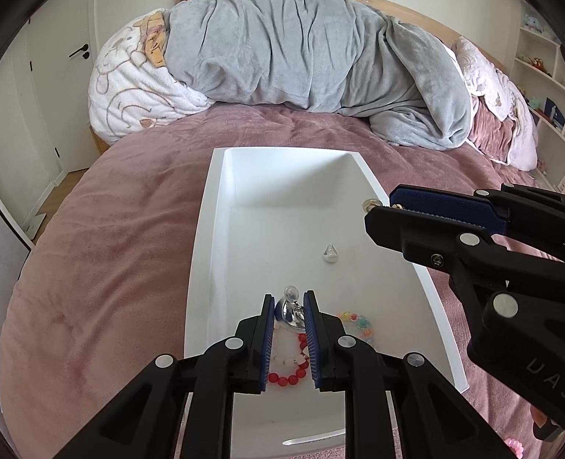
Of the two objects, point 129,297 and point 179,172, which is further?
point 179,172

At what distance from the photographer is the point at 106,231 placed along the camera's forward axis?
9.77 inches

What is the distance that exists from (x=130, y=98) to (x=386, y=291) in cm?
63.2

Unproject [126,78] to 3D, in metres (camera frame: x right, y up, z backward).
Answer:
(-0.368, 0.367, -0.352)

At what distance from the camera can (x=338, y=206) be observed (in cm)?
31.4

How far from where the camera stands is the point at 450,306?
0.692 ft

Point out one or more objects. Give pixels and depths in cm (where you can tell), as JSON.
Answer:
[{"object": "white cartoon-print blanket", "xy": [131, 84], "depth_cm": 36.6}, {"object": "shiny silver earring", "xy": [290, 313], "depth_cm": 11.8}, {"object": "red bead bracelet", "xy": [288, 379]}, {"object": "white tray", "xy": [208, 246], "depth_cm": 15.6}, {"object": "bunched grey blanket", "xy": [301, 54], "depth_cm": 44.3}]

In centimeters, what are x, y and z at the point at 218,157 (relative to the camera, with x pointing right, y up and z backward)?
(-7.1, 8.1, -23.8)

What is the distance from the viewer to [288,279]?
0.255 meters

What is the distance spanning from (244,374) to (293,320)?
0.181ft

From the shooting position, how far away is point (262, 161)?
270 millimetres

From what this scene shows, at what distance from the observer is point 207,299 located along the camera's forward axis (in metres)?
0.129

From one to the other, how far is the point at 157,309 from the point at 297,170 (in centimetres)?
23.3

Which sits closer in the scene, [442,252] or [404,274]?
[442,252]

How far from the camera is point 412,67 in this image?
37.1 cm

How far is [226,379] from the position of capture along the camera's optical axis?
58mm

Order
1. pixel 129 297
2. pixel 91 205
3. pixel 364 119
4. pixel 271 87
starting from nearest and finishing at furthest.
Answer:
1. pixel 129 297
2. pixel 91 205
3. pixel 271 87
4. pixel 364 119

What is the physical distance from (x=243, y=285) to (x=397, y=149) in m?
0.460
